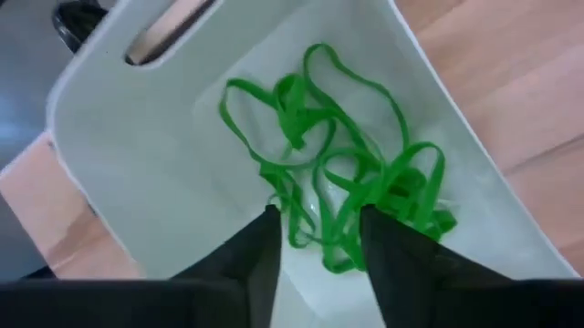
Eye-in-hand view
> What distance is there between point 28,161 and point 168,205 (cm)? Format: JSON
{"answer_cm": 18.2}
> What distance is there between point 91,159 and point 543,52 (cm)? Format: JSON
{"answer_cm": 20.8}
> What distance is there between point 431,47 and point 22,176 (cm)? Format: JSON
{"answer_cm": 32.2}
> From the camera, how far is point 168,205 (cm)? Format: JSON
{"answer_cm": 15.0}
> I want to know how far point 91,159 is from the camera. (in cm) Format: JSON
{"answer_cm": 12.4}
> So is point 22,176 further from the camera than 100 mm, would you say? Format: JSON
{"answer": true}
